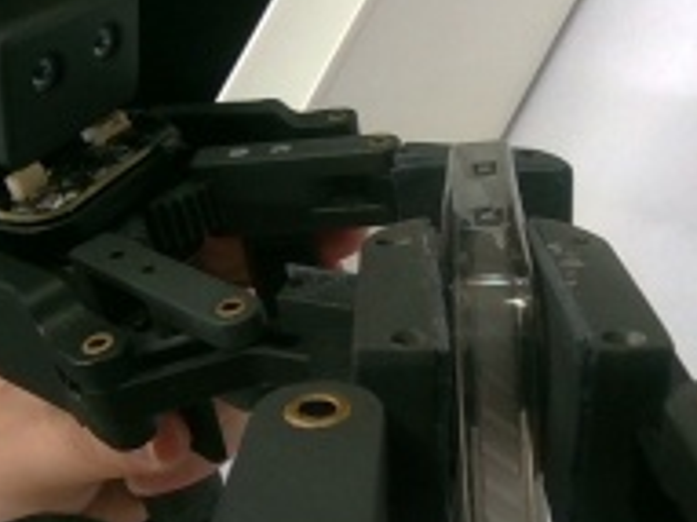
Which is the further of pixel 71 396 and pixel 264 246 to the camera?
pixel 264 246

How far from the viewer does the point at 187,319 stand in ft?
0.46

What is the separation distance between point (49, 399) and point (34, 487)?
0.197 ft

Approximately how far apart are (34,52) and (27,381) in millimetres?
63

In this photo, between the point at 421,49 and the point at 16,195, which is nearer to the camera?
the point at 16,195

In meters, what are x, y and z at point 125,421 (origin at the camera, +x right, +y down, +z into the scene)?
(-0.038, 0.028, 0.140)

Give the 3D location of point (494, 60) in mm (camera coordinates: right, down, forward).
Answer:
(64, -87, 346)

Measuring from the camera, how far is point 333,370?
5.42 inches

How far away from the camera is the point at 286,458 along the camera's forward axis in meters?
0.07

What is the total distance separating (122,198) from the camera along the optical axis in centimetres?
18.0

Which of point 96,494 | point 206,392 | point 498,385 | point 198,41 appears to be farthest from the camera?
point 198,41

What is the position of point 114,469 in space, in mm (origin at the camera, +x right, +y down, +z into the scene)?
(-55, 50, 192)

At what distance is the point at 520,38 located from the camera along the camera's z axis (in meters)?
0.35

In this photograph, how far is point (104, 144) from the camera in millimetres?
193

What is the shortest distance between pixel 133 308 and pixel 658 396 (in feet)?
0.36

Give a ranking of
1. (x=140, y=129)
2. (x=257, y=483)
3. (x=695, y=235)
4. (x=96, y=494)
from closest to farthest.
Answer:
(x=257, y=483), (x=140, y=129), (x=96, y=494), (x=695, y=235)

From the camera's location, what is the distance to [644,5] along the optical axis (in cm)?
33.0

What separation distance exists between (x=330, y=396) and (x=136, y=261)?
0.09m

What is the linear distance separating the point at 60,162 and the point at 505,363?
0.13 meters

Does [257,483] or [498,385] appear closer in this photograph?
[257,483]

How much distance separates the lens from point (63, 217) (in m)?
0.17

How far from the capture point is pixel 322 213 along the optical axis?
191 mm

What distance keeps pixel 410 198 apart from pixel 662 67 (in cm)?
17.6
